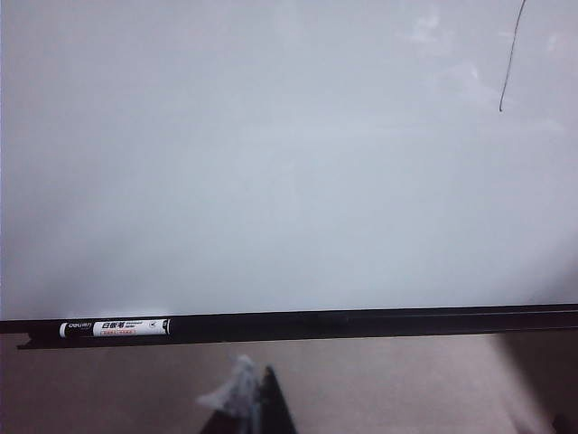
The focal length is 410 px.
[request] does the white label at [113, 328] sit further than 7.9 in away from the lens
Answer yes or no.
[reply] Yes
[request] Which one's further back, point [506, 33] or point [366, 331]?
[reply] point [366, 331]
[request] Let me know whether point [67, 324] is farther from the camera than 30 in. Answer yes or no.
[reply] No
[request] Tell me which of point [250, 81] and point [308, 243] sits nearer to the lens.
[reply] point [250, 81]
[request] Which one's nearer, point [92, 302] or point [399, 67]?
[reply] point [399, 67]
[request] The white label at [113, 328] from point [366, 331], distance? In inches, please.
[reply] 10.4
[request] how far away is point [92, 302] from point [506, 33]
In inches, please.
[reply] 18.4
